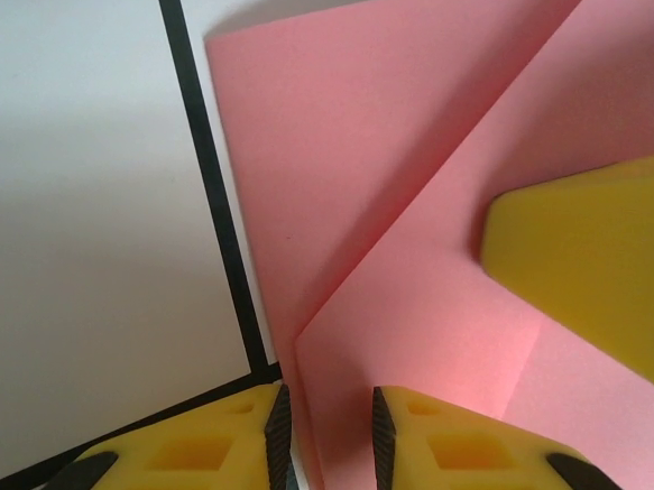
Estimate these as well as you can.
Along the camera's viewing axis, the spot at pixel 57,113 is 7.4cm out.
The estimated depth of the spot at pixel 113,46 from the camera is 7.8cm.
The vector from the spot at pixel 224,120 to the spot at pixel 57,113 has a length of 2.9cm.
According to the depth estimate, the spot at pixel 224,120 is 8.8cm from the camera.
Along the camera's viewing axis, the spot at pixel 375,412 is 9.0cm out.
